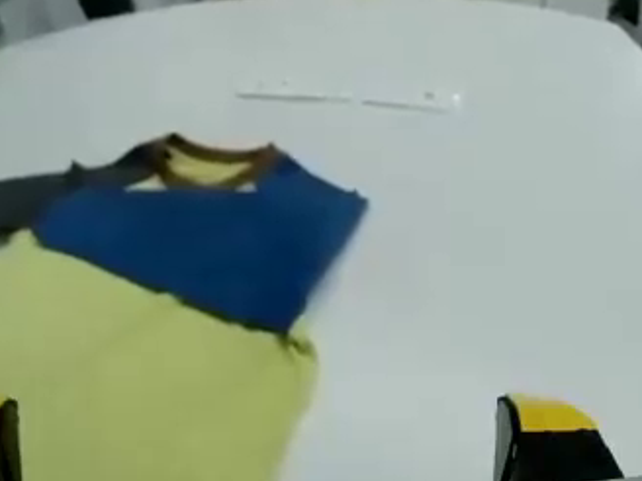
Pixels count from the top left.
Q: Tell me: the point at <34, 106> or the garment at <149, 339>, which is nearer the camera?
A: the garment at <149, 339>
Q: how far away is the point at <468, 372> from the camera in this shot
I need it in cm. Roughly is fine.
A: 25 cm from the camera.
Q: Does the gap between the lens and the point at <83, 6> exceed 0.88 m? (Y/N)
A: Y
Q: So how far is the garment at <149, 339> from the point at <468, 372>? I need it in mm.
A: Roughly 221 mm.
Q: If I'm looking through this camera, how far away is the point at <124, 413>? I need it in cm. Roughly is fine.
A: Depth: 23 cm.
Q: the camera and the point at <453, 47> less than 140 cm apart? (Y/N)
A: Y
